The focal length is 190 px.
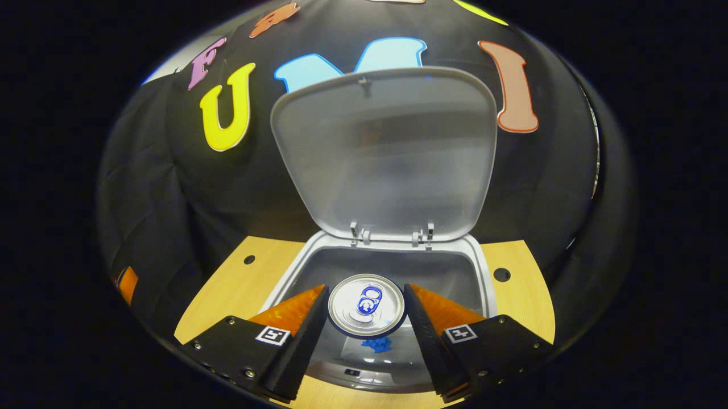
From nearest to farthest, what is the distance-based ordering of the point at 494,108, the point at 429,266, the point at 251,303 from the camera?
the point at 494,108
the point at 429,266
the point at 251,303

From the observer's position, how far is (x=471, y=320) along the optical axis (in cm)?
7.5

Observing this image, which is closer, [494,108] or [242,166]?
[494,108]

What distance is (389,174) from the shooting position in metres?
0.15

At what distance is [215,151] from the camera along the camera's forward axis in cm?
42.7

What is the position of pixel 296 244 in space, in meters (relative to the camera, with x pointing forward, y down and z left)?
(0.629, 0.143, 0.257)

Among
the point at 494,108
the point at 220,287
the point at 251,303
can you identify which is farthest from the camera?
the point at 220,287

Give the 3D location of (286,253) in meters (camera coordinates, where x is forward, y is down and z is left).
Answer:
(0.590, 0.174, 0.280)

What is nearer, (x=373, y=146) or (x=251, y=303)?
(x=373, y=146)

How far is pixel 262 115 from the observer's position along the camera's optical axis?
345 mm

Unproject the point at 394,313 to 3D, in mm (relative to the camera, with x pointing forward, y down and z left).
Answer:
(116, 88, -21)

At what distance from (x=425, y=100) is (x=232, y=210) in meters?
0.76

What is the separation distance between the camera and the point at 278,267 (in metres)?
0.53

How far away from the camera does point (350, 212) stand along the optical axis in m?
0.20

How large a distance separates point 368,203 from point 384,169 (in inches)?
1.82

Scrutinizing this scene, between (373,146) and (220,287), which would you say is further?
(220,287)

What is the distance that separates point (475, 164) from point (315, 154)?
0.444 feet

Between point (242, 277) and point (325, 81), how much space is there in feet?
2.24

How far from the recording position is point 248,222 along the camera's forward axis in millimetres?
618

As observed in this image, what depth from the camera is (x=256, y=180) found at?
0.47 meters

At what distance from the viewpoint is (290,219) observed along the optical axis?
0.55 meters

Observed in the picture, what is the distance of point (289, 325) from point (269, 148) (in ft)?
1.49

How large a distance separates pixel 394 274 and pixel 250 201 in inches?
21.10
